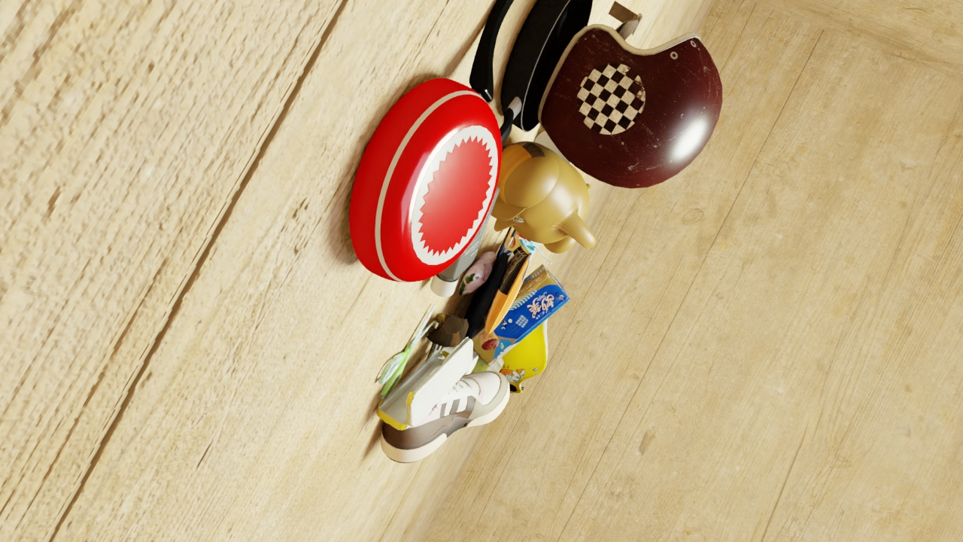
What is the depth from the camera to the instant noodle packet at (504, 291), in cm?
127.3
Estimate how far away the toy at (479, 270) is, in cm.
122.7
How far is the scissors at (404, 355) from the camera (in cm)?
108.4
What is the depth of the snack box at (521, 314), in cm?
137.5
